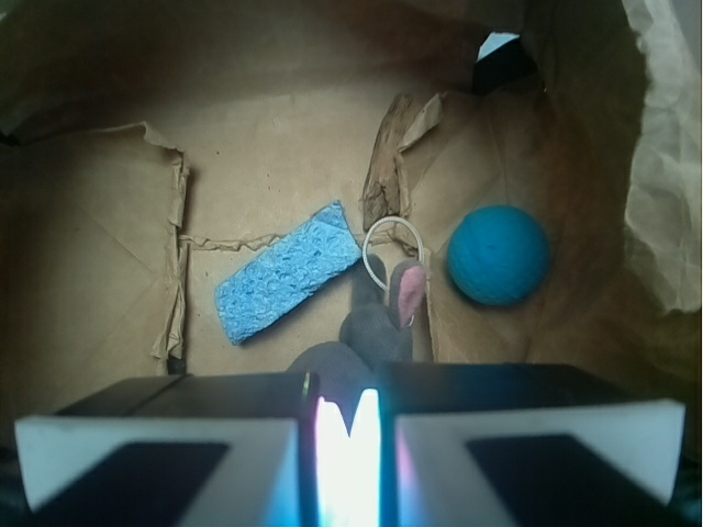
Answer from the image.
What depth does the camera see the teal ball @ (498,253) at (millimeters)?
140
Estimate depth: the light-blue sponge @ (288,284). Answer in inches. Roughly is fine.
6
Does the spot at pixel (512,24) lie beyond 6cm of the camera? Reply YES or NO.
YES
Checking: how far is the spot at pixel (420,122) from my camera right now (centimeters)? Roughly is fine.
16
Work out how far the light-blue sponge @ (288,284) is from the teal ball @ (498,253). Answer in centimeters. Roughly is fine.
9
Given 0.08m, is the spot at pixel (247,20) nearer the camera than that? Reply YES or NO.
NO
